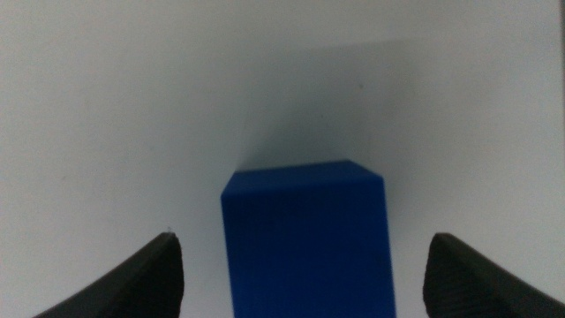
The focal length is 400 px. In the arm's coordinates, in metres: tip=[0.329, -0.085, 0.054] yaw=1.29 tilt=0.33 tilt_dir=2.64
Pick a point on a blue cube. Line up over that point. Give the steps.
Blue cube: pixel (305, 238)
Going straight down, the gripper lands at: (301, 268)
Offset right in the picture ≈ 0.000 m
Offset up in the picture ≈ 0.011 m
Picture right, in the arm's axes = (cos(yaw), sin(yaw)) = (cos(1.29), sin(1.29)) = (0.277, 0.961)
Picture up, in the arm's axes = (-sin(yaw), cos(yaw)) = (-0.961, 0.277)
Move = offset right × picture right + offset up × picture up = 0.000 × (0.277, 0.961) + 0.011 × (-0.961, 0.277) = (-0.011, 0.003) m
Goal = tip + move = (0.329, -0.085) + (-0.011, 0.003) = (0.318, -0.082) m
Length of the move = √((-0.011)² + 0.003²) = 0.011 m
Lined up to begin with (within 0.02 m)? 0.011 < 0.02, so yes
